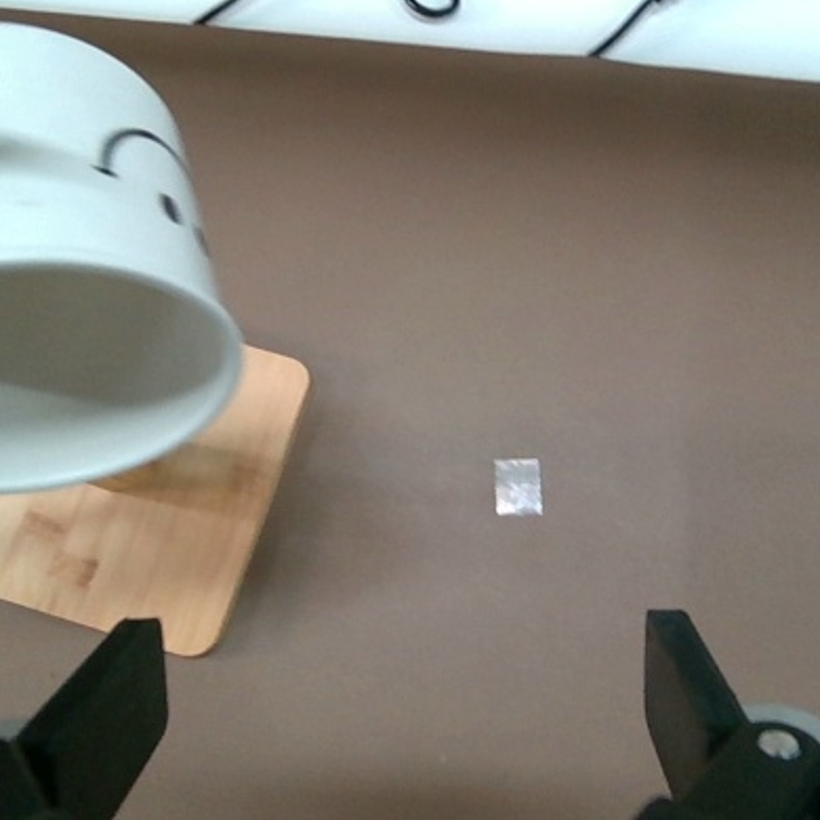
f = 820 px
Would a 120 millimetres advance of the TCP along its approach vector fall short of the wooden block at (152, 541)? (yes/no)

Yes

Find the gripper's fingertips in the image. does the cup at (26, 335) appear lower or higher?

Higher

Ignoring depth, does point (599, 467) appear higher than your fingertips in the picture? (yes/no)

Yes

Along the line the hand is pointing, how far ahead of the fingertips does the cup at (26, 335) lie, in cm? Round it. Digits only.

6

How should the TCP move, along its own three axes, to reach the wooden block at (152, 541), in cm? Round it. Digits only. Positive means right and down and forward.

[-15, 7, 24]

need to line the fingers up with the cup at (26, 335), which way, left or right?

left

